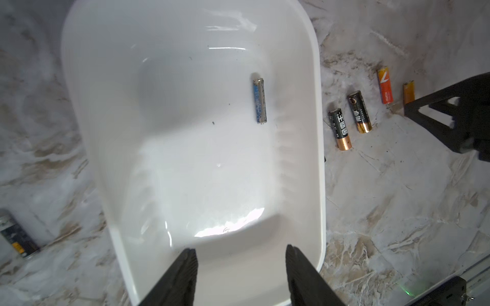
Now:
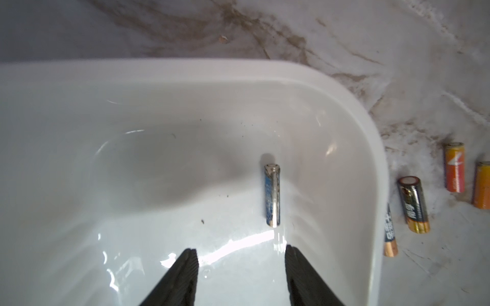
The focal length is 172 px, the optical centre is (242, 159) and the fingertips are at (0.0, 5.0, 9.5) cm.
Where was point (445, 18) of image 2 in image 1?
out of view
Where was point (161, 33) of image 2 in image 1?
out of view
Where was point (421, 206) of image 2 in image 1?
[364, 111]
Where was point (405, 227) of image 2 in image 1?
[358, 133]
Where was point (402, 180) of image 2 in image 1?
[350, 94]
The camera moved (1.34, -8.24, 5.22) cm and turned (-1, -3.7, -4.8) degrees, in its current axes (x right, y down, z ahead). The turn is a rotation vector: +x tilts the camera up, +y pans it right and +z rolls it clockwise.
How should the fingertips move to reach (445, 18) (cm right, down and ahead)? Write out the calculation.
In image 1: out of view, so can't triangulate
Depth by eye ≈ 13.2 cm
Right of the camera ≈ 15.6 cm
Down from the camera ≈ -10.1 cm
From the fingertips = (right, down, depth) − fingertips = (15.6, -10.1, 13.2) − (0.0, 5.0, 9.5) = (15.6, -15.1, 3.7) cm
Is that point where the fingertips would close? no
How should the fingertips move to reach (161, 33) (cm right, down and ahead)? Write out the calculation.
In image 1: out of view, so can't triangulate
Depth by eye ≈ 10.2 cm
Right of the camera ≈ -4.8 cm
Down from the camera ≈ -7.0 cm
From the fingertips = (right, down, depth) − fingertips = (-4.8, -7.0, 10.2) − (0.0, 5.0, 9.5) = (-4.8, -12.0, 0.7) cm
Is that point where the fingertips would close? no
